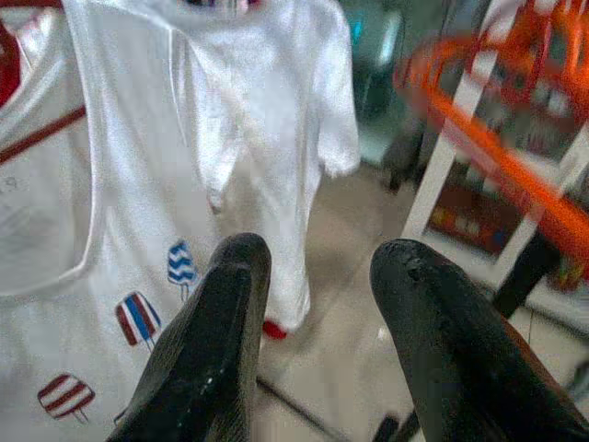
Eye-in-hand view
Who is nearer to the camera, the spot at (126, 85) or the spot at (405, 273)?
spot at (405, 273)
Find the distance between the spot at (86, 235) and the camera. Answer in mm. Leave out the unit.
293
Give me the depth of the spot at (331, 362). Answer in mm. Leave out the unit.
910
